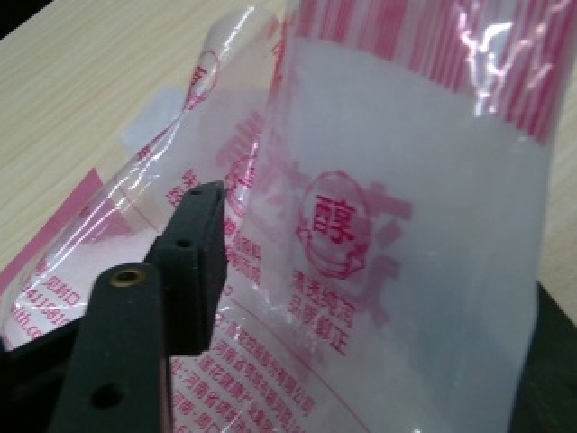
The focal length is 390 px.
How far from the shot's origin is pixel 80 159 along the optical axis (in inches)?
7.74

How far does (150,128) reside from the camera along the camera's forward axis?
0.621 feet

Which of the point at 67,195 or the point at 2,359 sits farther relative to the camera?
the point at 67,195

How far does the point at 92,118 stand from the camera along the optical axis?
213 millimetres

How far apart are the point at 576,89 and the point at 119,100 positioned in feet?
0.67

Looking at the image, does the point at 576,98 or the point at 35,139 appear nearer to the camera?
the point at 576,98

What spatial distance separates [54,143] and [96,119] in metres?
0.03

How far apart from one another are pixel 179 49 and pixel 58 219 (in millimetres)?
114

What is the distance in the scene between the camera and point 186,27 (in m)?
0.23

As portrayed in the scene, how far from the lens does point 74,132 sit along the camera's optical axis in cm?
21.2

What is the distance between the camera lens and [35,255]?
0.17 meters

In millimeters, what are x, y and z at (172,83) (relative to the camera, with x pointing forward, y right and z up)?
(203, -61, 70)

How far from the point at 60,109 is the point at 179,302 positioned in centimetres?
21.3

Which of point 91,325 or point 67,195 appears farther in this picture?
point 67,195

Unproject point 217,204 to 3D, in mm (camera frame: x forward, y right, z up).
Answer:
(92, -17, 3)

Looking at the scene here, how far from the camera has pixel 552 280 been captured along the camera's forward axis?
101 millimetres

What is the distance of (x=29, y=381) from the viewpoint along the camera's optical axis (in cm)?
6.0
